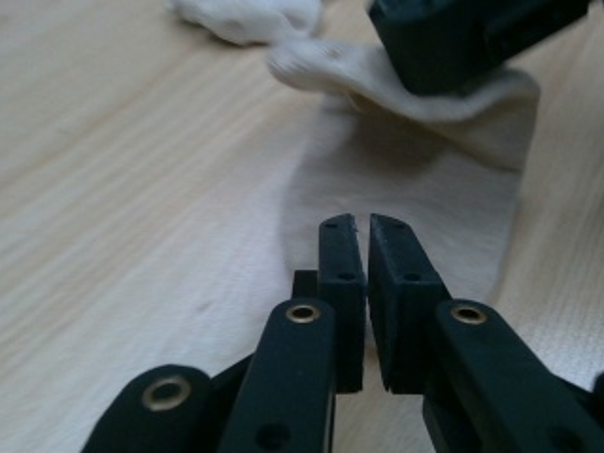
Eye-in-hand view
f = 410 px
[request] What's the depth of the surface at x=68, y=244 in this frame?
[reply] 14.9 centimetres
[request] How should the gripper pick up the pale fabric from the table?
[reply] Open the jaws, pinch a raised fold or edge of the fabric, and lift it gently.
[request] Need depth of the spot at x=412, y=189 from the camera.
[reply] 15.4 centimetres
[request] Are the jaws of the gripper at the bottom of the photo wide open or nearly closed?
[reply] They are nearly closed, with only a narrow gap between them.
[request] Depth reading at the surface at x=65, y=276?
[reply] 14.3 centimetres
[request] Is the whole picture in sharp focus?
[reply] No, the picture is somewhat soft, and the background looks blurrier than the gripper in front.
